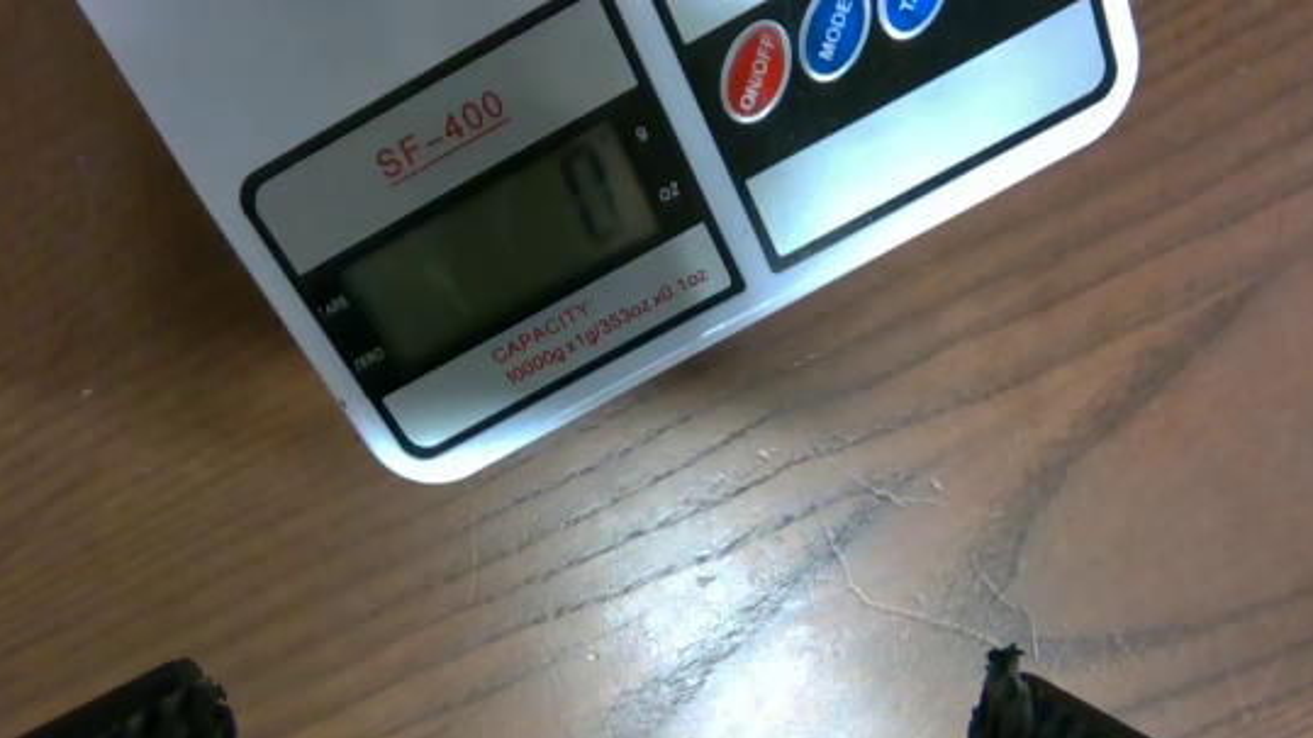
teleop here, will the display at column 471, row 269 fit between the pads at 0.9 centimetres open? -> No.
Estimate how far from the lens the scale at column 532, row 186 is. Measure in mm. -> About 132 millimetres.
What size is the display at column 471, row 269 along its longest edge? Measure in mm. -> It's about 52 millimetres long.
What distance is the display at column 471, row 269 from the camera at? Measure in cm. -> 14 centimetres or so.
